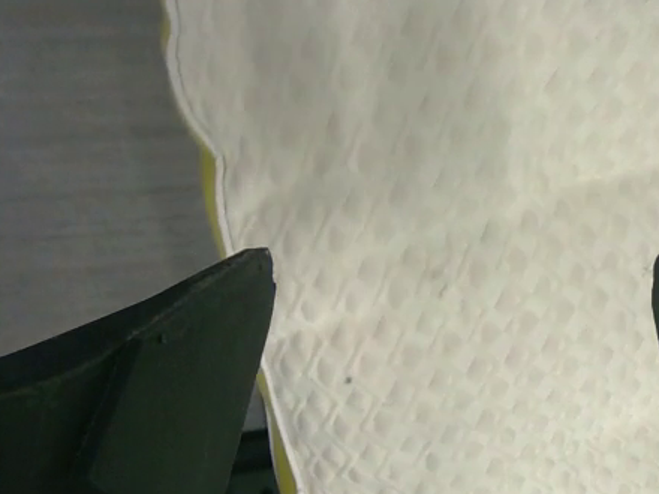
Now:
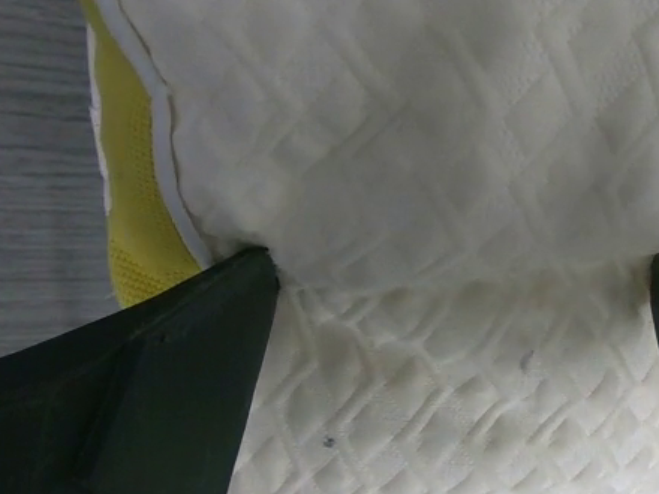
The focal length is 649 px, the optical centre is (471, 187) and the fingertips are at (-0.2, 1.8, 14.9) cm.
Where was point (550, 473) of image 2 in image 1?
[488, 360]
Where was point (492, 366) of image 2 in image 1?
[429, 298]
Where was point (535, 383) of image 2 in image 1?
[458, 303]
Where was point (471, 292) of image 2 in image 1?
[407, 254]
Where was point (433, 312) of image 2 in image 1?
[387, 272]
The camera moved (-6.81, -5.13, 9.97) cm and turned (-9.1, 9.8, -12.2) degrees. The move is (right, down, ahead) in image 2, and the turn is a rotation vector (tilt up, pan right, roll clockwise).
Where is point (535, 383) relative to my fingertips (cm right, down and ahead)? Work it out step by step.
In image 1: (458, 303)
Lens distortion: small
Corrected for the turn = (458, 303) rotated by (9.1, -9.8, 12.2) degrees = (334, 183)
Shift in x = 334 − 535 = -201 px
Pixels from centre = 334 − 471 = -137 px
Depth = (focal length × move right − pixels from centre × move ahead) ÷ shift = (649 × (-6.81) − (-137) × 9.97) ÷ (-201) = (-4419.69 − (-1365.89)) ÷ (-201) = -3053.8 ÷ (-201) = 15.2 cm
Right of the camera = (x − centre x) × depth ÷ focal length = (535 − 471) × 15.2 ÷ 649 = 1.5 cm
Down from the camera = (y − centre y) × depth ÷ focal length = (383 − 187) × 15.2 ÷ 649 = 4.6 cm
From the fingertips = (right, down, depth) − fingertips = (1.5, 4.6, 15.2) − (-0.2, 1.8, 14.9) = (1.7, 2.8, 0.3) cm
If I closed now, would that point be between the fingertips? no
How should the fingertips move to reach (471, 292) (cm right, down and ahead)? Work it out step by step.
In image 1: (407, 254)
Lens distortion: small
Corrected for the turn = (407, 254) rotated by (9.1, -9.8, 12.2) degrees = (291, 124)
Shift in x = 291 − 471 = -180 px
Pixels from centre = 291 − 471 = -180 px
Depth = (focal length × move right − pixels from centre × move ahead) ÷ shift = (649 × (-6.81) − (-180) × 9.97) ÷ (-180) = (-4419.69 − (-1794.6)) ÷ (-180) = -2625.09 ÷ (-180) = 14.6 cm
Right of the camera = (x − centre x) × depth ÷ focal length = (471 − 471) × 14.6 ÷ 649 = 0.0 cm
Down from the camera = (y − centre y) × depth ÷ focal length = (292 − 187) × 14.6 ÷ 649 = 2.4 cm
From the fingertips = (right, down, depth) − fingertips = (0.0, 2.4, 14.6) − (-0.2, 1.8, 14.9) = (0.2, 0.6, -0.3) cm
If I closed now, would that point be between the fingertips? yes
